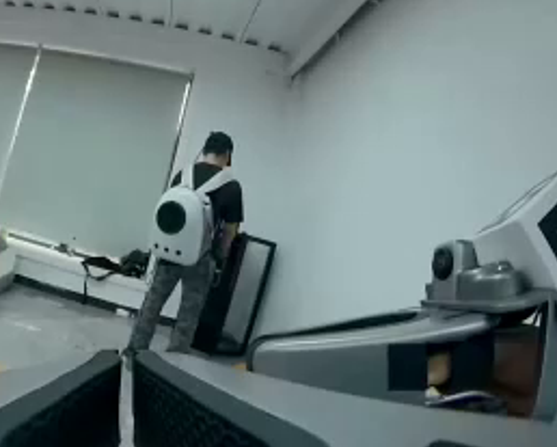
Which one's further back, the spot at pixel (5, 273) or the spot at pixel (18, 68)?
The spot at pixel (18, 68)

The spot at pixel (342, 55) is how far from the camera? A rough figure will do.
2.6 metres

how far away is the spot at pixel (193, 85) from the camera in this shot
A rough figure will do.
3.0 metres

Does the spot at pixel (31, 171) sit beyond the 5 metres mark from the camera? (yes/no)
No

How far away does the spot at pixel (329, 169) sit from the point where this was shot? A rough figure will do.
2.5 metres

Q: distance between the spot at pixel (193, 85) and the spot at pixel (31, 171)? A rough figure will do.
1.9 metres

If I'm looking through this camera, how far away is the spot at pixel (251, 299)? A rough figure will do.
2.9 metres

